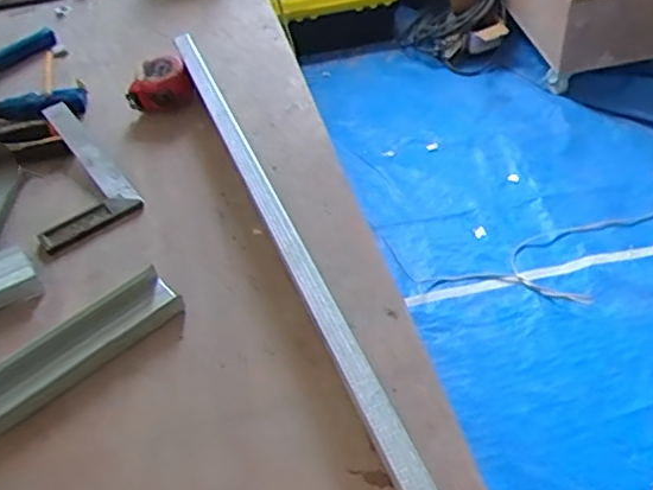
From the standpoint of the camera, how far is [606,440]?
48.99 inches

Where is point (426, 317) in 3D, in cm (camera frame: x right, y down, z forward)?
(21.9, 15.8, 149.1)

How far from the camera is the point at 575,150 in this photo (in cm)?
183.7

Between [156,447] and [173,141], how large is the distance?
384 mm

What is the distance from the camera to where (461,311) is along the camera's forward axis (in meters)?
1.500

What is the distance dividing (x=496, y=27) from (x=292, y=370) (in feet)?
6.229

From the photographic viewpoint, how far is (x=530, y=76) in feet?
7.026

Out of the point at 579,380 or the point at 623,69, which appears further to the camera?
the point at 623,69

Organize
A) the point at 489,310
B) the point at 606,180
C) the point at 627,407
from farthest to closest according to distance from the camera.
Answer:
the point at 606,180
the point at 489,310
the point at 627,407

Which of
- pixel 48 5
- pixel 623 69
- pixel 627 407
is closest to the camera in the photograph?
pixel 48 5

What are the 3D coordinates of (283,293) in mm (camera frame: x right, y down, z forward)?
(-38, 43, 597)

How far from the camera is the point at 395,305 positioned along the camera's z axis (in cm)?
57.0

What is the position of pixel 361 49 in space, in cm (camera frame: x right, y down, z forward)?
(12.4, -69.1, 240.7)

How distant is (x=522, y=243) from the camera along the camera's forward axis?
1.617 meters

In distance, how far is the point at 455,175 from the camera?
1811 millimetres

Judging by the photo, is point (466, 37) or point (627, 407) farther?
point (466, 37)

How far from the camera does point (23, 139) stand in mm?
783

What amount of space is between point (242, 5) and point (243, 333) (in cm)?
61.0

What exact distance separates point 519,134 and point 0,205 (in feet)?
4.902

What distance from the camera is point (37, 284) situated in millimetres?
617

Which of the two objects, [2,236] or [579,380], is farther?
[579,380]

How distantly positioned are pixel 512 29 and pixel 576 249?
0.917 metres

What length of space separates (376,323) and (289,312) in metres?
0.076
